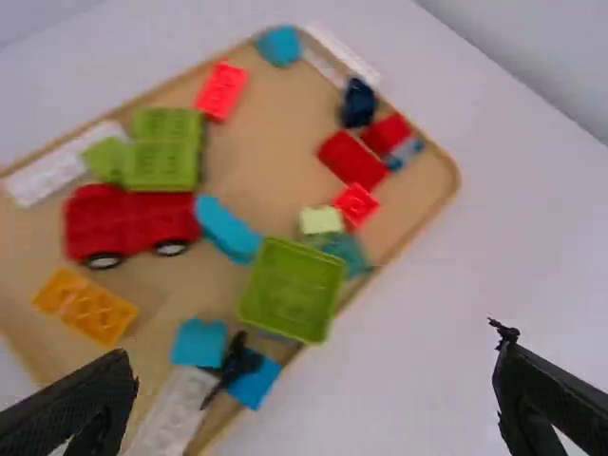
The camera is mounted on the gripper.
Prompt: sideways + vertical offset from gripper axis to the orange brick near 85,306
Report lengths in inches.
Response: 6 inches left, then 3 inches down

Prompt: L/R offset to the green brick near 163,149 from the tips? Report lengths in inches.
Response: 5 inches left

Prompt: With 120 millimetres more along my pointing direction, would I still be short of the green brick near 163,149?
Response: Yes

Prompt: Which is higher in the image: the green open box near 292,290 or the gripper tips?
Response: The green open box near 292,290

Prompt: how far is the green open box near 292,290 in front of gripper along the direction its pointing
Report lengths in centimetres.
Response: 16 centimetres

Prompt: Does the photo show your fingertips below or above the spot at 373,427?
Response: Above

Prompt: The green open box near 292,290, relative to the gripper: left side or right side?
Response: Left

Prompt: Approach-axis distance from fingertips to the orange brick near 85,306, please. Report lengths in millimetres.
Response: 134 millimetres

